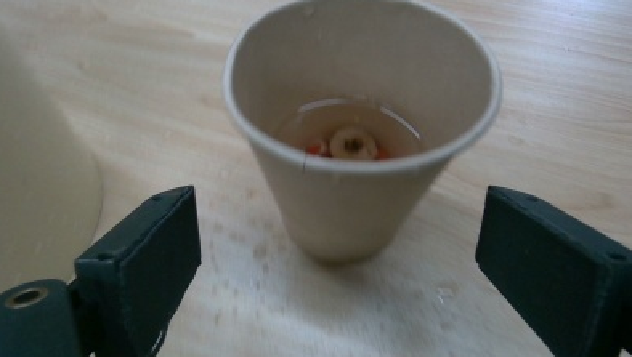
Operator: Tell me the distance between the spot at pixel (133,279) and the spot at pixel (87,138). Answer in inches. Just the number.
Robot: 6.2
Operator: Compare the spot at pixel (89,56) with the spot at pixel (68,181): which one is closer to the camera?
Robot: spot at pixel (68,181)
Operator: Work out how far the spot at pixel (328,276) is from the camera's viewpoint. Answer in inches. Just the number.
Robot: 5.7
Operator: Distance between the spot at pixel (202,130) and the spot at pixel (89,56) please
Answer in inches. Just the number.
Robot: 4.2
